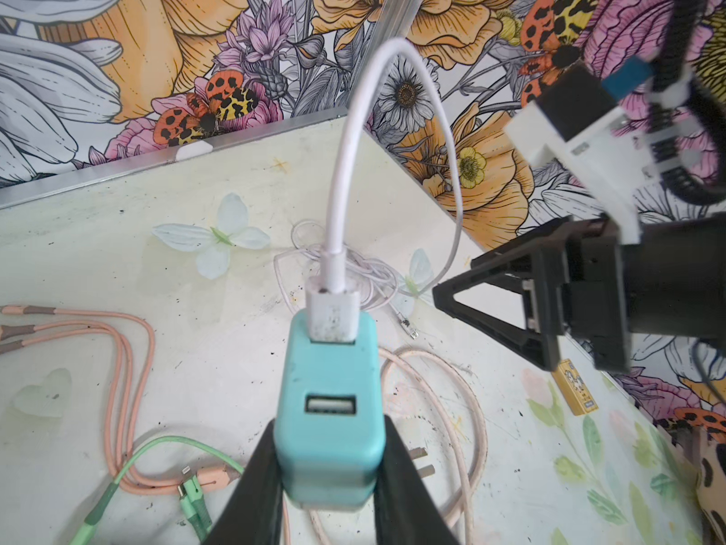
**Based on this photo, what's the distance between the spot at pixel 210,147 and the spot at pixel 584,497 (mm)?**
585 mm

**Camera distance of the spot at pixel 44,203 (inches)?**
10.3 in

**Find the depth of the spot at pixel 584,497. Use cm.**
36.5 cm

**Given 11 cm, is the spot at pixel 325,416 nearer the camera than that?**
yep

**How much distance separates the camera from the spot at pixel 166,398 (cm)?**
23.5 cm

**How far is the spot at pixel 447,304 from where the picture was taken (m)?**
0.227 m

